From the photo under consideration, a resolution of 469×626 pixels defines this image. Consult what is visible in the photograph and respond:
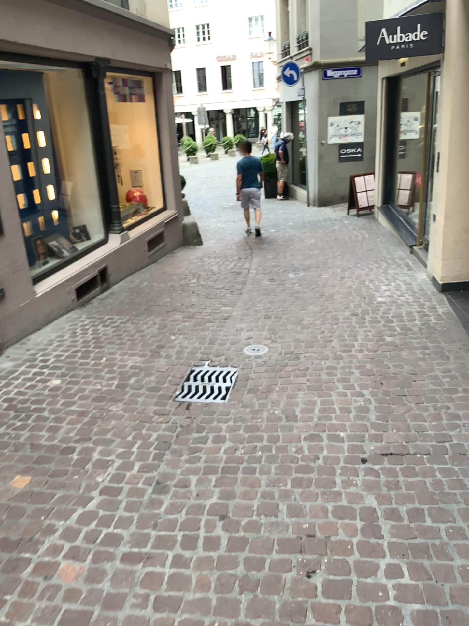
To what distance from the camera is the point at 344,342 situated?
428 centimetres

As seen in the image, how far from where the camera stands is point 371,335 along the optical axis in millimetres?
4387

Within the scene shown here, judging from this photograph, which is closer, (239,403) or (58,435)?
(58,435)

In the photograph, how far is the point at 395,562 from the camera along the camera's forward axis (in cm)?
203

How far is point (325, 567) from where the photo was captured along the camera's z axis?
6.68 ft

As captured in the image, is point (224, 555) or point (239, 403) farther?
point (239, 403)

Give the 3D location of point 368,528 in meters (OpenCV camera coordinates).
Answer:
(0.57, 0.94, 2.21)

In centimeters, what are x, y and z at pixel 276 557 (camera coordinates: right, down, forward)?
(17, 101, 210)

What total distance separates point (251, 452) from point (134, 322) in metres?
2.47

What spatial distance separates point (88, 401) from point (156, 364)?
0.72 m

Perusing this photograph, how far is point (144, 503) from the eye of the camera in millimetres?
2484

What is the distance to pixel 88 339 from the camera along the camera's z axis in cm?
459

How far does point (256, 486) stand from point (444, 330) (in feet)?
8.36

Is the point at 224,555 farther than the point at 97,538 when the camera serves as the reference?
No

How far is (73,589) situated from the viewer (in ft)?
6.63

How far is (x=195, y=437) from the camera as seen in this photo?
3.05m

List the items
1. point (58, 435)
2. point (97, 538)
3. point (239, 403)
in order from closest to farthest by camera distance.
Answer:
point (97, 538) → point (58, 435) → point (239, 403)

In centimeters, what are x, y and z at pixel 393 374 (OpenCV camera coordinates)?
(111, 47, 364)

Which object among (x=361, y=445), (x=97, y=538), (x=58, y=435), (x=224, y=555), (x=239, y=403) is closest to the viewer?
(x=224, y=555)

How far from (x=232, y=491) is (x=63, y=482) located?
2.84 feet

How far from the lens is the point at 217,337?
462 centimetres

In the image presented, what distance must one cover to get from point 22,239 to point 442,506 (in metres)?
3.89

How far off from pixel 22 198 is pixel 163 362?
6.46 feet
